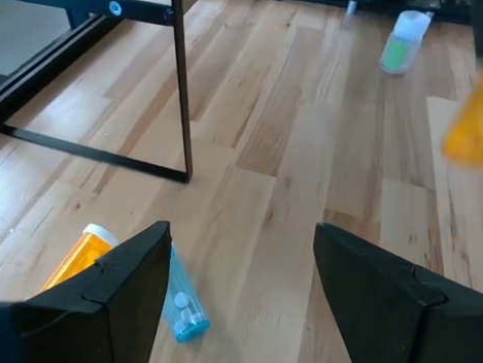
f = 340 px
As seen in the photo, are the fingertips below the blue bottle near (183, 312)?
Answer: No.
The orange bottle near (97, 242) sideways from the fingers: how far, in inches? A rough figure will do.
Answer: 4 in to the left.
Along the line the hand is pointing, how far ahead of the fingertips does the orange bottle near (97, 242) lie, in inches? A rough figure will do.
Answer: 4 in.
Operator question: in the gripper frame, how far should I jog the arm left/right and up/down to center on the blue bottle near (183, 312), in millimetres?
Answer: 32 mm to the left / 88 mm down.
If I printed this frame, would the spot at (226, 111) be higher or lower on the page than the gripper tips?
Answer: Higher.
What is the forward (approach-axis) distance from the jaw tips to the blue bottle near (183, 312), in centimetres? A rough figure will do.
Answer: 6 cm.
